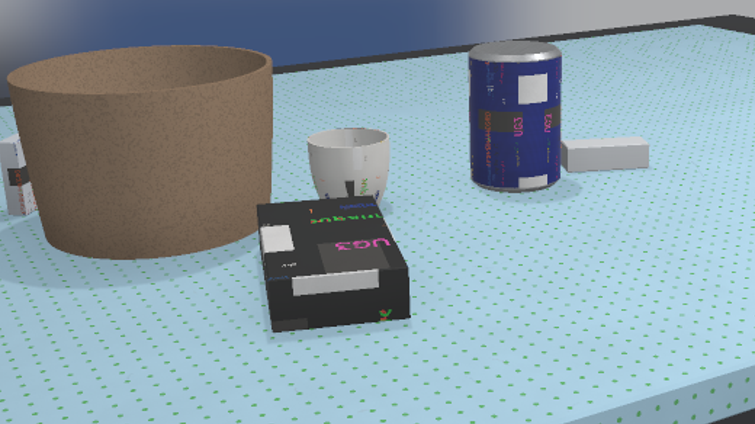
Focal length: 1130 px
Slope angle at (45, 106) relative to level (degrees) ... 87
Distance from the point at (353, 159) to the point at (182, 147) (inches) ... 5.3
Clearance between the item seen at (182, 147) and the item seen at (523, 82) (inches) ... 6.2
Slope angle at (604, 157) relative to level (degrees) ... 90
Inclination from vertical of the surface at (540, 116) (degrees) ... 0
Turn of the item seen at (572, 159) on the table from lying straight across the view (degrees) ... 4
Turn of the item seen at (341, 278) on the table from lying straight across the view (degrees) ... 82
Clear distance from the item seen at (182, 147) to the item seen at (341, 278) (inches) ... 0.9
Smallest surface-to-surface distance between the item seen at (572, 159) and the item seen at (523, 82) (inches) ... 0.5
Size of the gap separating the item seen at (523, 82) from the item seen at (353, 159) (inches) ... 2.9
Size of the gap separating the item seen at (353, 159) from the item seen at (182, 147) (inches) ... 1.0
